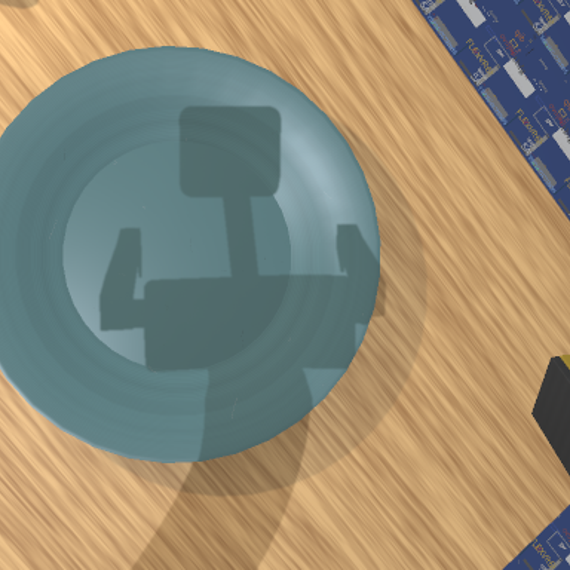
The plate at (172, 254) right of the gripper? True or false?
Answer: false
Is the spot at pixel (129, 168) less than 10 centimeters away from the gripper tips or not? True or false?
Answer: false
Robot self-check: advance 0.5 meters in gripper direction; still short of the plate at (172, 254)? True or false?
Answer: false
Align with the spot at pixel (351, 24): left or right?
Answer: right
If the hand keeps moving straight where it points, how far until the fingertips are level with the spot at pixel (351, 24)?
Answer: 0.372 meters
